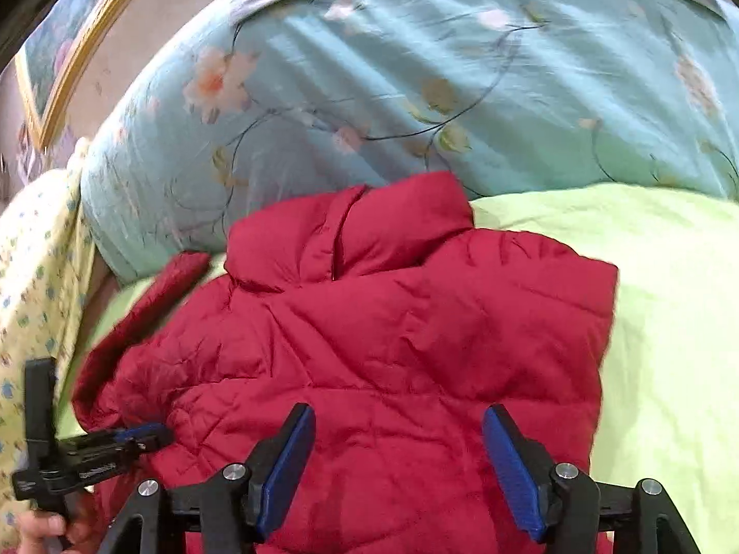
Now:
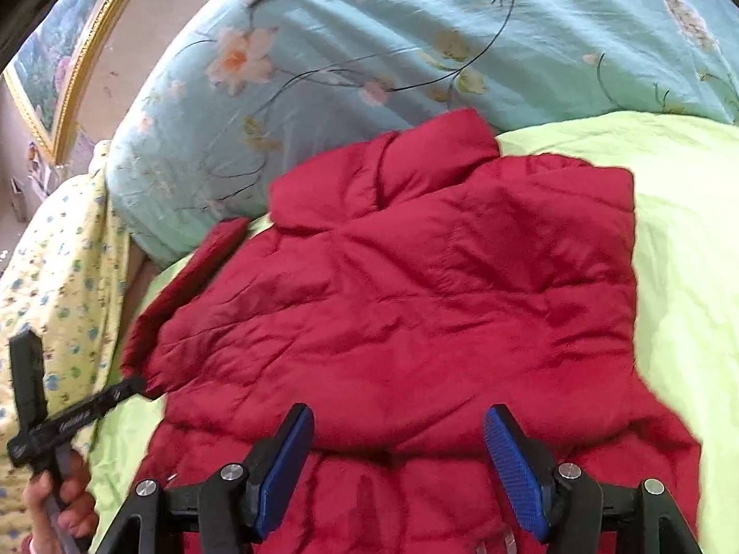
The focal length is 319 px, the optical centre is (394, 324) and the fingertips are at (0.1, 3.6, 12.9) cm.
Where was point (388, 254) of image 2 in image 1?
[329, 337]
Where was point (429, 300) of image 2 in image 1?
[366, 395]
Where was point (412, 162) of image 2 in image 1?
[376, 227]
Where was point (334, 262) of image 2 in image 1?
[272, 337]
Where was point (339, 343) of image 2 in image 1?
[267, 428]
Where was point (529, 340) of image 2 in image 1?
[473, 457]
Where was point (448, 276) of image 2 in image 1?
[390, 371]
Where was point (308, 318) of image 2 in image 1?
[238, 396]
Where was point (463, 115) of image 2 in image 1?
[439, 179]
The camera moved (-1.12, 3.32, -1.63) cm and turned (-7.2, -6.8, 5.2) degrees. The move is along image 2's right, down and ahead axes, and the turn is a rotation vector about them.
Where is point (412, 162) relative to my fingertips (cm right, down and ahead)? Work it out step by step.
Same point in image 1: (376, 227)
Lens distortion: too large to triangulate
Estimated depth ≈ 25.8 cm
Right of the camera ≈ 1.6 cm
Down from the camera ≈ -14.5 cm
From the fingertips = (right, down, depth) - fingertips = (1.6, -14.5, 25.8) - (0.1, 3.6, 12.9) = (1.5, -18.1, 12.9) cm
Between the fingers? no
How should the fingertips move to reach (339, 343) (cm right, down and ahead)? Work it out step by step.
Same point in image 1: (267, 428)
Lens distortion: too large to triangulate
Estimated depth ≈ 19.2 cm
Right of the camera = (x - centre x) * depth / focal length = (339 - 394) * 19.2 / 319 = -3.3 cm
Down from the camera = (y - centre y) * depth / focal length = (343 - 324) * 19.2 / 319 = 1.1 cm
From the fingertips = (right, down, depth) - fingertips = (-3.3, 1.1, 19.2) - (0.1, 3.6, 12.9) = (-3.4, -2.5, 6.3) cm
Between the fingers? no
